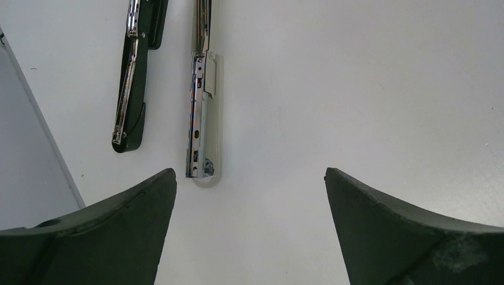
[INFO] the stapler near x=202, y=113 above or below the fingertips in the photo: above
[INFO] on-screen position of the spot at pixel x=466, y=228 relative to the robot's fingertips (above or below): below
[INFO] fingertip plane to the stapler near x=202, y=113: 12 centimetres
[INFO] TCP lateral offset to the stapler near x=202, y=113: 5 centimetres to the left
